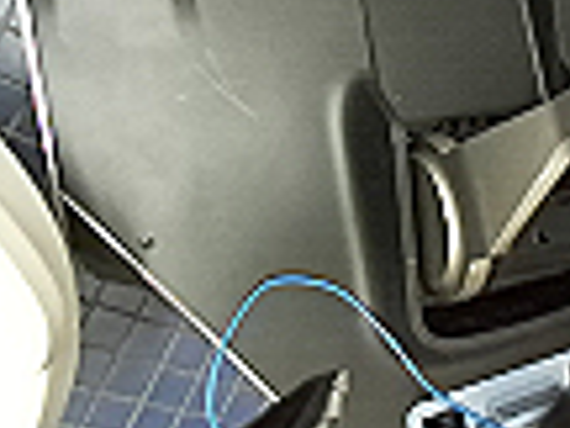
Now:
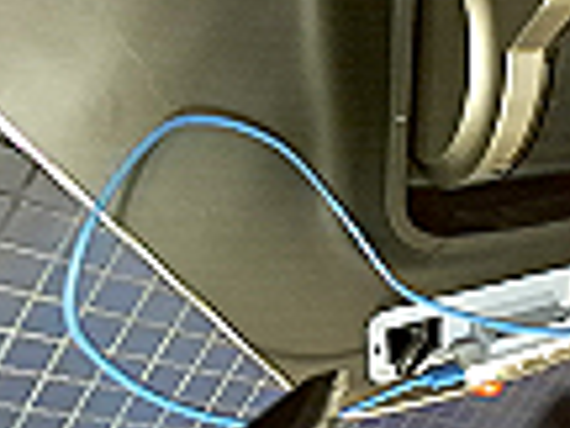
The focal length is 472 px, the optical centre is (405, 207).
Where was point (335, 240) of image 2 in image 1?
[376, 351]
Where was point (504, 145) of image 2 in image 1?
[476, 271]
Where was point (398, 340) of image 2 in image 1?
[431, 427]
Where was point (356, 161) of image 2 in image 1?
[385, 292]
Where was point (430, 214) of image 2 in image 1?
[442, 322]
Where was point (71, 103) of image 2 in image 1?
[208, 279]
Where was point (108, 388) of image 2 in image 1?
out of view
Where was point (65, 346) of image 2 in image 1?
out of view
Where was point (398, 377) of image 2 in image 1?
out of view
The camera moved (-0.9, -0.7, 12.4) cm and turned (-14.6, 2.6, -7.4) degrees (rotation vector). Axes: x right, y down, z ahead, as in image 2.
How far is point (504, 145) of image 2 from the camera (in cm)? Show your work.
In image 1: (476, 271)
Lens distortion: small
Without the rotation = (476, 271) rotated by (14.6, -2.6, 7.4) degrees = (453, 158)
Shift in x = 453 - 504 = -51 px
Pixels from centre = 453 - 405 = 48 px
Depth = (focal length * move right - pixels from centre * move ahead) / shift = (472 * (-0.9) - 48 * 12.4) / (-51) = (-424.8 - 595.2) / (-51) = -1020 / (-51) = 20.0 cm
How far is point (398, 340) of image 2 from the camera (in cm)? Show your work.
In image 1: (431, 427)
Lens distortion: small
Without the rotation = (431, 427) rotated by (14.6, -2.6, 7.4) degrees = (389, 294)
Shift in y = 294 - 340 = -46 px
Pixels from centre = 294 - 207 = 87 px
Depth = (focal length * move down - pixels from centre * move ahead) / shift = (472 * (-0.7) - 87 * 12.4) / (-46) = (-330.4 - 1078.8) / (-46) = -1409.2 / (-46) = 30.6 cm
